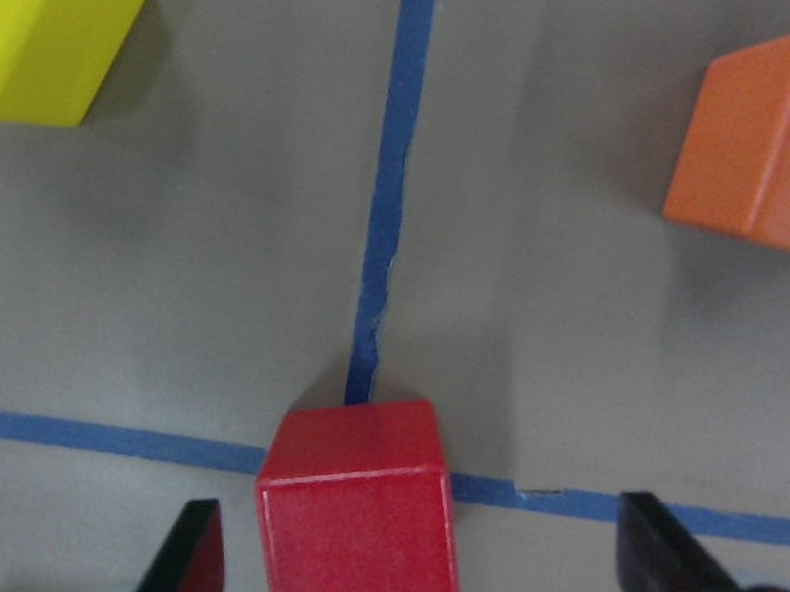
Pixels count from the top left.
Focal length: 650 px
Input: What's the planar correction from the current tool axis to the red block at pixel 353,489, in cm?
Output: Left by 1.5 cm, then up by 0.4 cm.
